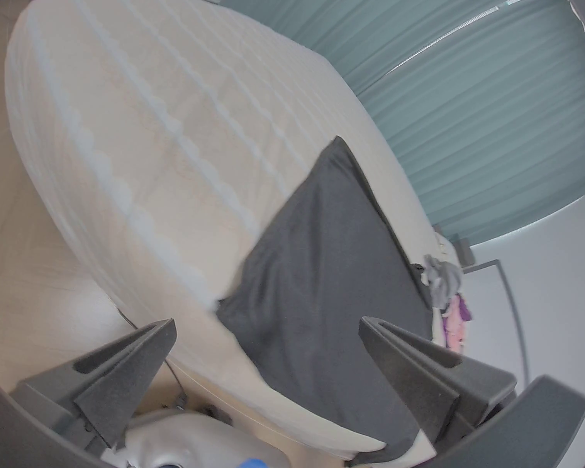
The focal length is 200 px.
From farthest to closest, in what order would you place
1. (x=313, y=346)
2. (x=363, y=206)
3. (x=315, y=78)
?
(x=315, y=78) → (x=363, y=206) → (x=313, y=346)

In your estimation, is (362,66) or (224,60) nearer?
(224,60)

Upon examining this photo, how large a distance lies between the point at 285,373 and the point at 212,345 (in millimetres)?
69

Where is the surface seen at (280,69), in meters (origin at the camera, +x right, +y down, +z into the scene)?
(-0.018, -0.373, 0.373)

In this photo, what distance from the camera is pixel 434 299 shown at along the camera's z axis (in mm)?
608

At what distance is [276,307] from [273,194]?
12.0 centimetres

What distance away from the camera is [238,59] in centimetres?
26.6

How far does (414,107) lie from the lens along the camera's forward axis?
1.23 m

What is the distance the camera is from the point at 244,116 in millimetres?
227

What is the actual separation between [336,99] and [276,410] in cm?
82.3

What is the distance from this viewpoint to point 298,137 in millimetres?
301

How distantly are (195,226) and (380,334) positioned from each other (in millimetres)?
143

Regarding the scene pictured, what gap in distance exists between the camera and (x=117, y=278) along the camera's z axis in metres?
0.14

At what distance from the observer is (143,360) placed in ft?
0.19

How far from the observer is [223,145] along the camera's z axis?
0.19 m

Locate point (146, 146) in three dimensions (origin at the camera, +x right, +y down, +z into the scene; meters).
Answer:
(-0.120, -0.073, 0.131)

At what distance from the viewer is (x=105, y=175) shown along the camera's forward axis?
0.354 ft

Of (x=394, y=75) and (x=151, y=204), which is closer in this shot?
(x=151, y=204)

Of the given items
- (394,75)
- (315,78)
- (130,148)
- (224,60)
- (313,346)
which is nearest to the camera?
(130,148)

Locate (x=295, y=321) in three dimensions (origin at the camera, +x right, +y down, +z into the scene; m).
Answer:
(0.004, 0.081, 0.179)

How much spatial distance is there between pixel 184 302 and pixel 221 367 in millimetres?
71

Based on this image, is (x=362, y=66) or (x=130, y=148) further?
(x=362, y=66)

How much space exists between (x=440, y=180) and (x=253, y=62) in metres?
1.77
